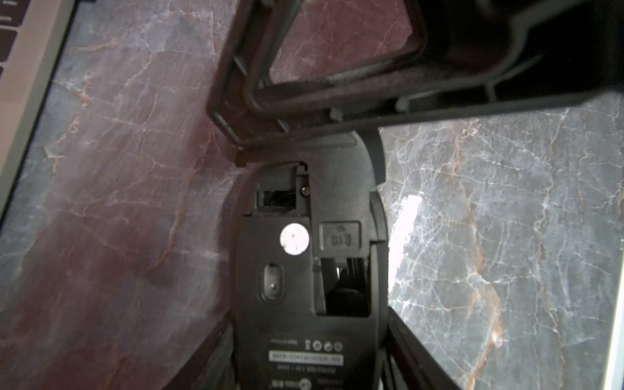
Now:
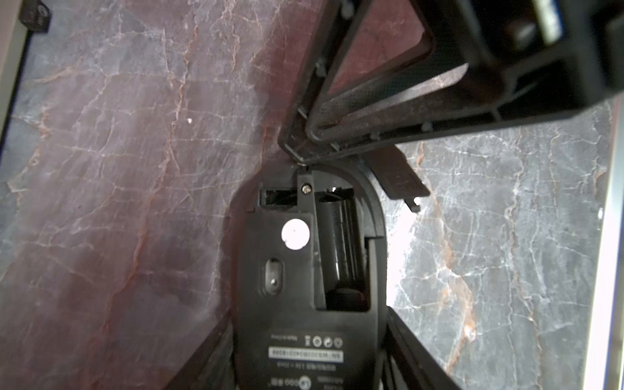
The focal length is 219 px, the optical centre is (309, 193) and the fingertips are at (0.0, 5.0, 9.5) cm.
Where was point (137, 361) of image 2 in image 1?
[167, 341]
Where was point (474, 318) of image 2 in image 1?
[502, 325]
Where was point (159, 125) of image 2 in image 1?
[202, 106]
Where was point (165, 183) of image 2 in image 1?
[205, 164]
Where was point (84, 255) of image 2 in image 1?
[119, 228]
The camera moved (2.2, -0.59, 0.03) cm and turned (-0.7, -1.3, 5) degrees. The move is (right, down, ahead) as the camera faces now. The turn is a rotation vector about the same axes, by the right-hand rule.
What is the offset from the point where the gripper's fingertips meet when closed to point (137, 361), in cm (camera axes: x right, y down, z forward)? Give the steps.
Match in image 1: (167, 341)
Lens distortion: small
With the camera's turn undone = (167, 341) rotated by (0.7, 1.3, -5) degrees = (188, 346)
Disparity in x = 188 - 137 = 51 px
Pixels from centre = 188 - 309 = -121 px
Depth = (focal length * move right - pixels from centre * move ahead) / disparity = (219 * 2.2 - (-121) * 0.03) / 51 = (481.8 - (-3.63)) / 51 = 485.43 / 51 = 9.5 cm
Right of the camera ≈ -7.5 cm
Down from the camera ≈ 6.9 cm
Offset = (right, down, depth) - fingertips = (-7.5, 6.9, 9.5) - (0.0, 5.0, 9.5) = (-7.5, 1.9, 0.0) cm
Between the fingers? no
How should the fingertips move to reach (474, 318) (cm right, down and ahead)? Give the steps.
Match in image 1: (502, 325)
Lens distortion: small
With the camera's turn undone = (502, 325) rotated by (0.7, 1.3, -5) degrees = (521, 306)
Disparity in x = 521 - 474 = 47 px
Pixels from centre = 521 - 309 = 212 px
Depth = (focal length * move right - pixels from centre * move ahead) / disparity = (219 * 2.2 - 212 * 0.03) / 47 = (481.8 - 6.36) / 47 = 475.44 / 47 = 10.1 cm
Right of the camera ≈ 7.7 cm
Down from the camera ≈ 5.4 cm
Offset = (right, down, depth) - fingertips = (7.7, 5.4, 10.1) - (0.0, 5.0, 9.5) = (7.7, 0.4, 0.6) cm
Between the fingers? no
